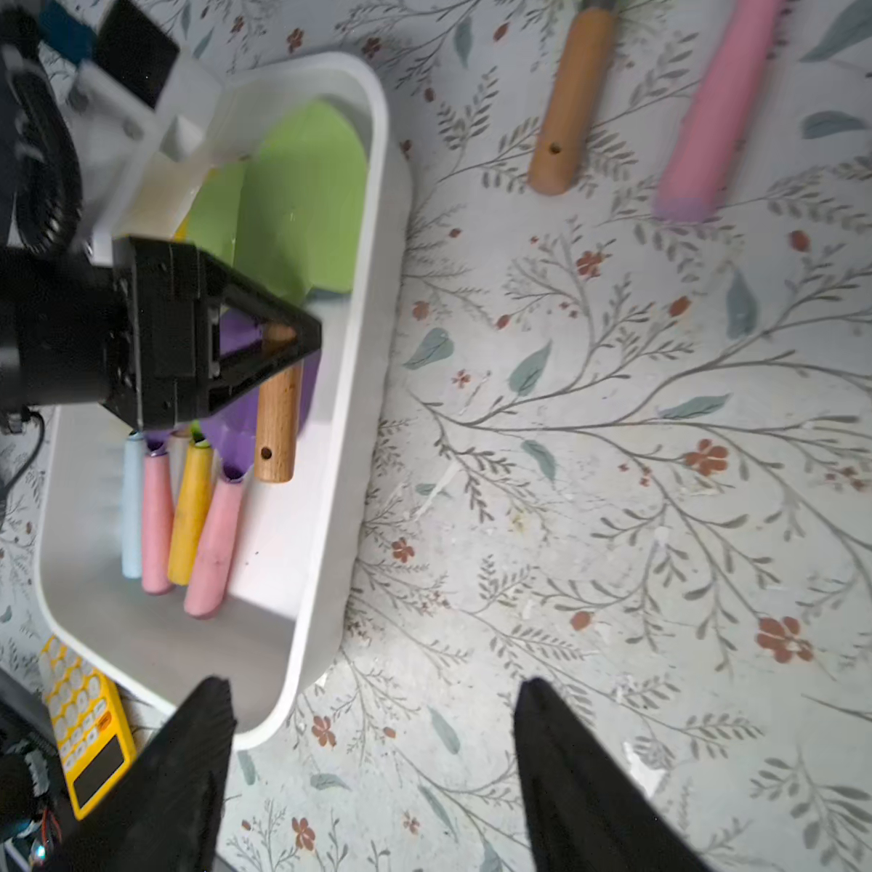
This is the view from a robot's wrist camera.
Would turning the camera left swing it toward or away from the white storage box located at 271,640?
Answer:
toward
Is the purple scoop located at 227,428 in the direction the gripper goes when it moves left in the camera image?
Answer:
yes
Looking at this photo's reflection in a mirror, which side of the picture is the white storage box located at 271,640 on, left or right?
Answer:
right
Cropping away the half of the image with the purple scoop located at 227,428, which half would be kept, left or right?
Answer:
right
